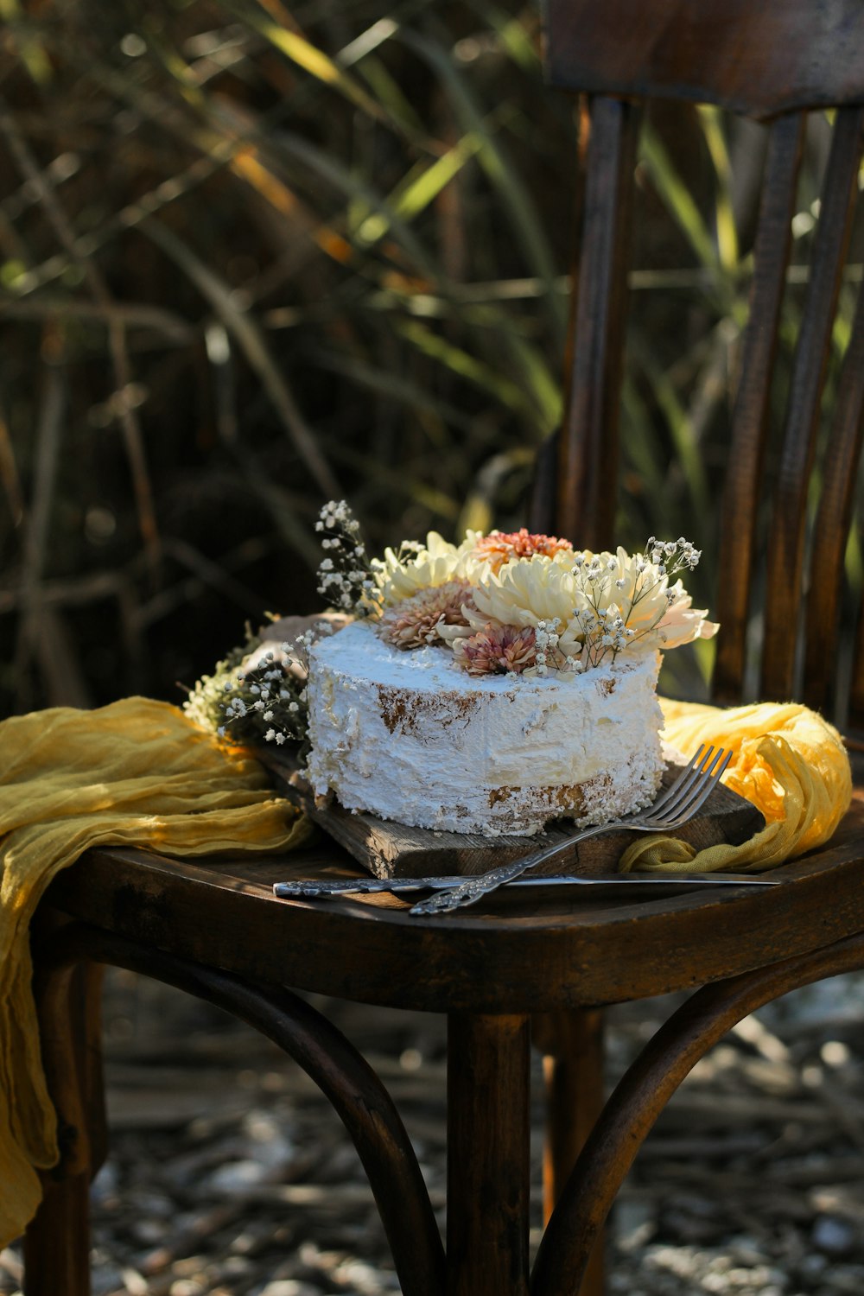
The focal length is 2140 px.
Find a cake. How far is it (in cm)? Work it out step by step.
Position in the image: (495, 679)
Endpoints: (305, 699), (713, 632)
Apparent span = sqrt((713 - 305)^2 + (699 - 632)^2) = 413 px
True span ≈ 19.5 cm
Depth = focal length * true span / apparent span = 2140 * 19.5 / 413 = 101.0 cm
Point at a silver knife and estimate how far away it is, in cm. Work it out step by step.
Position in the image: (522, 881)
Endpoints: (274, 886), (778, 878)
Apparent span = sqrt((778 - 274)^2 + (886 - 878)^2) = 504 px
True span ≈ 22.7 cm
Depth = focal length * true span / apparent span = 2140 * 22.7 / 504 = 96.4 cm
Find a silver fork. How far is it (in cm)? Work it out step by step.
Position in the image: (640, 822)
Endpoints: (412, 912), (731, 757)
Apparent span = sqrt((731 - 412)^2 + (912 - 757)^2) = 355 px
True span ≈ 16.8 cm
Depth = focal length * true span / apparent span = 2140 * 16.8 / 355 = 101.3 cm
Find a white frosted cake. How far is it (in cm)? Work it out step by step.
Position in the image: (478, 738)
Endpoints: (310, 722), (659, 756)
Apparent span = sqrt((659 - 310)^2 + (756 - 722)^2) = 351 px
True span ≈ 16.4 cm
Depth = focal length * true span / apparent span = 2140 * 16.4 / 351 = 100.0 cm
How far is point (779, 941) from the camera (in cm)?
99.2
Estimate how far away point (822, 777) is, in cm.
106.0
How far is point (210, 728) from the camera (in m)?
1.159
